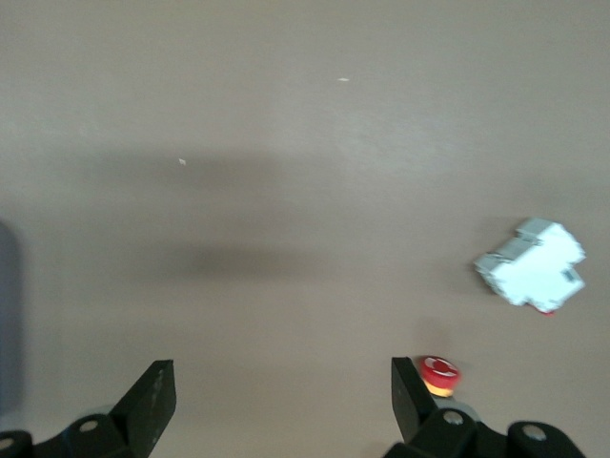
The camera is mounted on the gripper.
what sideways move puts the gripper in line with the red button? Use a full sentence.
The lateral move that lines the hand up with the red button is 14 centimeters to the right.

Teleop check: in the wrist view, should I jog up or down to line up with the white breaker, and how far? Use a full sentence.
Aligning the fingers with the white breaker, as seen in the wrist camera, takes a vertical move of 1 centimeter up.

Please report the left/right offset of the white breaker from the gripper. Use a full sentence.
Lining my fingers up with the white breaker takes a sideways move of 21 centimeters to the right.

